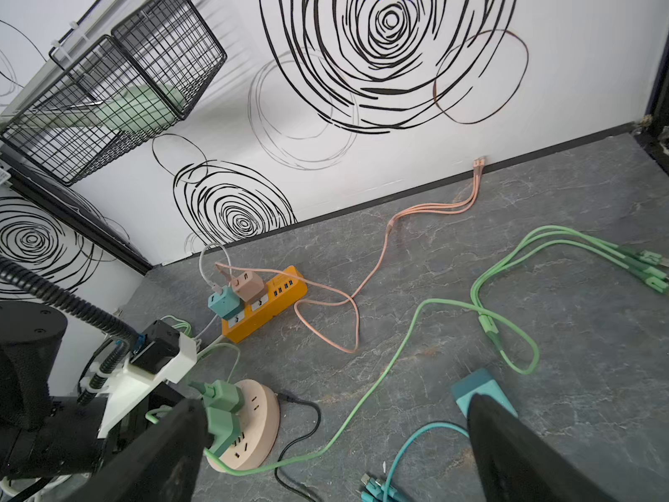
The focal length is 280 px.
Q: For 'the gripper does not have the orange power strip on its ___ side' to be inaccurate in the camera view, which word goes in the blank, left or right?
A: left
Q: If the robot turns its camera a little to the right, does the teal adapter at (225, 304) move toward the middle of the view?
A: no
